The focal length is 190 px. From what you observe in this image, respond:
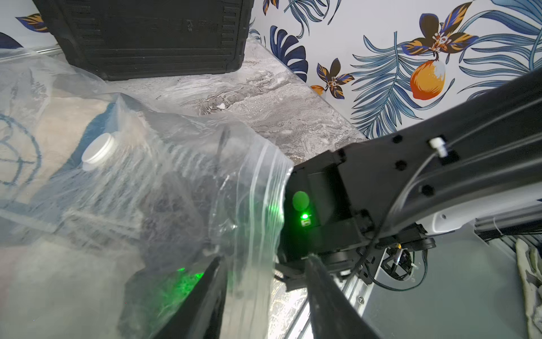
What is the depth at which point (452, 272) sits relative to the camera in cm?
42.9

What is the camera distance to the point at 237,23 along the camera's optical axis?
1.335ft

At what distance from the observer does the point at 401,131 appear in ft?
0.399

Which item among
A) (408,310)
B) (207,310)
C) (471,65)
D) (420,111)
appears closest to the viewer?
(207,310)

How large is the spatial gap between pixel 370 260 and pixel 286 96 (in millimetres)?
438

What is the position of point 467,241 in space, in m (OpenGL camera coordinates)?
(0.517, -0.193, -0.489)

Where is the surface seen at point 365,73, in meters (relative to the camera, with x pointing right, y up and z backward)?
(0.286, 0.241, -0.554)

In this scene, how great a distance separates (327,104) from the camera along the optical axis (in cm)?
60.0

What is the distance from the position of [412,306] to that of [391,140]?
1.372 feet

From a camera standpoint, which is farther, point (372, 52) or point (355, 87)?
point (355, 87)

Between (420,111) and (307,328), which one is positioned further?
(420,111)

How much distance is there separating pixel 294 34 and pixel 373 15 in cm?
23.9

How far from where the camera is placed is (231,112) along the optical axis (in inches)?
18.83

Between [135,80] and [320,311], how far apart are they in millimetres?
540

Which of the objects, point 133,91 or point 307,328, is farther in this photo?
point 133,91

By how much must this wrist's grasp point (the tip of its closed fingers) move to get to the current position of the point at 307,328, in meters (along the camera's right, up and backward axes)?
(0.064, -0.201, -0.210)

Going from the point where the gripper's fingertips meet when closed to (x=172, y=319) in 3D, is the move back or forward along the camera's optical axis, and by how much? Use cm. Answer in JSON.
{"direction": "back", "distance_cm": 3.5}

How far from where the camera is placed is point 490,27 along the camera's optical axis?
369mm

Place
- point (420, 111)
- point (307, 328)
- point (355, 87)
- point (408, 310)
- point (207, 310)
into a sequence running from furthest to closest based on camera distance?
1. point (355, 87)
2. point (420, 111)
3. point (408, 310)
4. point (307, 328)
5. point (207, 310)

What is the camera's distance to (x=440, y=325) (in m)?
0.364

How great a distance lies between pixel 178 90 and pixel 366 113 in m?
0.553

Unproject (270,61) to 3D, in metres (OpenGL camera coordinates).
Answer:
(0.008, 0.309, -0.628)

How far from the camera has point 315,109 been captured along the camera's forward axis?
576 mm

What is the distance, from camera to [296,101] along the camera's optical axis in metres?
0.568

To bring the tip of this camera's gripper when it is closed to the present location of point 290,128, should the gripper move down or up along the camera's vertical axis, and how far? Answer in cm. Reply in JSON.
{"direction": "up", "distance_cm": 13.3}

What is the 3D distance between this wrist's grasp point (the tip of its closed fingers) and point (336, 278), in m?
0.323

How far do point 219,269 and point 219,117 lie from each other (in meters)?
0.399
